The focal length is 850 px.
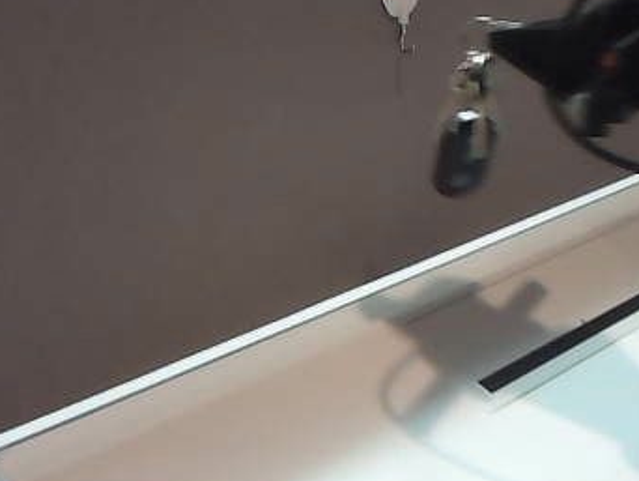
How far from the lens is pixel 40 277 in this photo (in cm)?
48.3

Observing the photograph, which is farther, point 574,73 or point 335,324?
point 335,324

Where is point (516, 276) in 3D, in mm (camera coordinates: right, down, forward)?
(165, 30, 701)

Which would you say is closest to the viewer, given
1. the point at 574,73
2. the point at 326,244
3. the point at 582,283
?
the point at 574,73

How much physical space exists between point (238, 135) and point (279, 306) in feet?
0.469

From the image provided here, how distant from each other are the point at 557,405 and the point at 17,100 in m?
0.385

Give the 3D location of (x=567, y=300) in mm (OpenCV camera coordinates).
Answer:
(200, 49, 674)

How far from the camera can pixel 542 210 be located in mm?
745

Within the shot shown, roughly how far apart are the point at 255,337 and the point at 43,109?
0.826 ft

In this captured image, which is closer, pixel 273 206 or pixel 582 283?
pixel 273 206

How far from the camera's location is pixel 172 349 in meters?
0.566

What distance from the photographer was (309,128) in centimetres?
54.0

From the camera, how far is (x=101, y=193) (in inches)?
18.87

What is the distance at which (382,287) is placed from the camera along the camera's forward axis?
68.4cm

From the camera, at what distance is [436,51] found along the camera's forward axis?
57.2cm

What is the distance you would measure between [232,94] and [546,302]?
32.1 cm

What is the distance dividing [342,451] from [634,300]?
0.948 feet

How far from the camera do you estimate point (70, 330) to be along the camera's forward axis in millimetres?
512

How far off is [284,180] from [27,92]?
0.173m

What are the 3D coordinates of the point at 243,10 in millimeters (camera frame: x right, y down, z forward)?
(-42, -128, 473)

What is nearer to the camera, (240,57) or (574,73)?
(574,73)

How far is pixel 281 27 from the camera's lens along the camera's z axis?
492 millimetres

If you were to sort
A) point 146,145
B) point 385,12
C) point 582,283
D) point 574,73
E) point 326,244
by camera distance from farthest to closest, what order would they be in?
point 582,283 → point 326,244 → point 385,12 → point 146,145 → point 574,73
